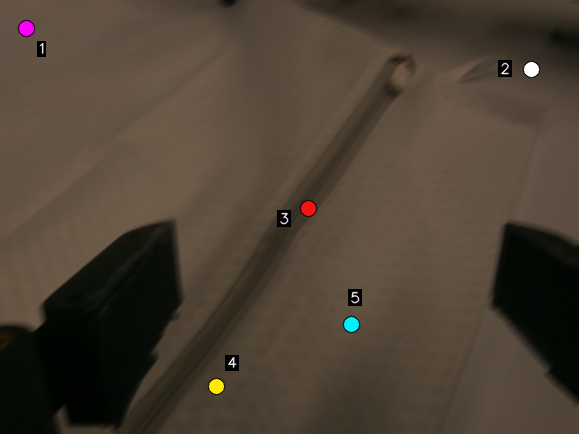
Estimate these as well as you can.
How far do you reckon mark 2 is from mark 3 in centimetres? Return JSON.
{"result_cm": 18.6}
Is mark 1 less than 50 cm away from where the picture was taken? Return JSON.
{"result": true}
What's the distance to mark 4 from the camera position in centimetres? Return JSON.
{"result_cm": 13.8}
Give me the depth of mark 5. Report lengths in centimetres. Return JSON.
{"result_cm": 15.0}
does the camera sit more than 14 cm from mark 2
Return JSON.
{"result": true}
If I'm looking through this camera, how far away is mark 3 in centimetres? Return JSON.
{"result_cm": 17.4}
